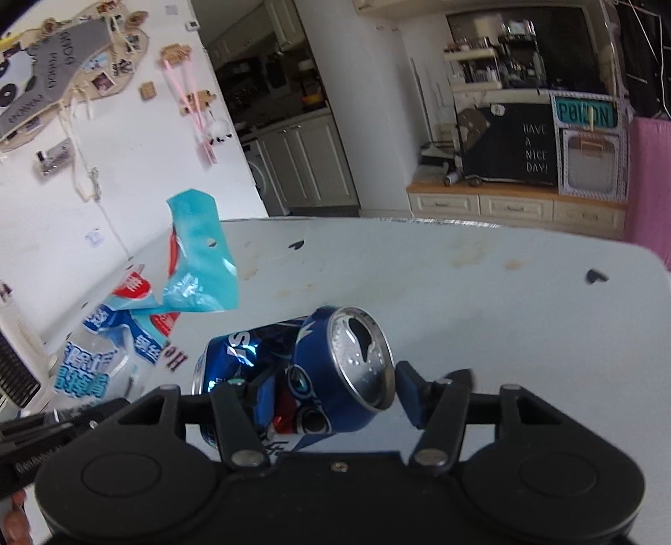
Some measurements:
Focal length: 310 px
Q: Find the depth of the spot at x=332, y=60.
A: 173.2 centimetres
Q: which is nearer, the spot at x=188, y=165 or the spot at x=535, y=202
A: the spot at x=188, y=165
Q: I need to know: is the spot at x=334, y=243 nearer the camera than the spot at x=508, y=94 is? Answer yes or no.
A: yes
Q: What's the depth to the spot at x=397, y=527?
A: 4.2 centimetres
